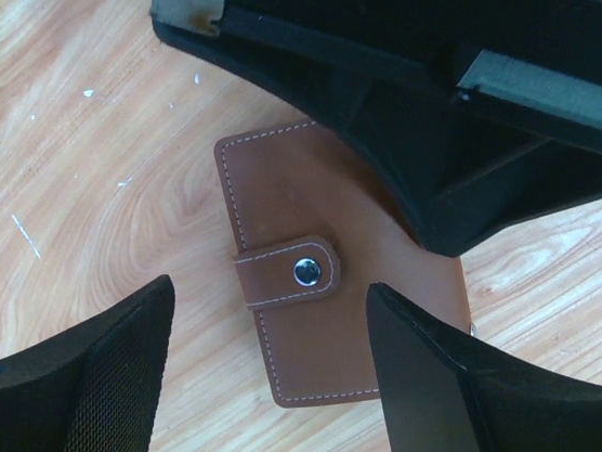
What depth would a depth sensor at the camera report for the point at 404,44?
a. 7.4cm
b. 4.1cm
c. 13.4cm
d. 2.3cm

a

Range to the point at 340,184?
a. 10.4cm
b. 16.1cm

b

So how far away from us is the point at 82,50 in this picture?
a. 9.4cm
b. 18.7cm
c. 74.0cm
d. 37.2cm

b

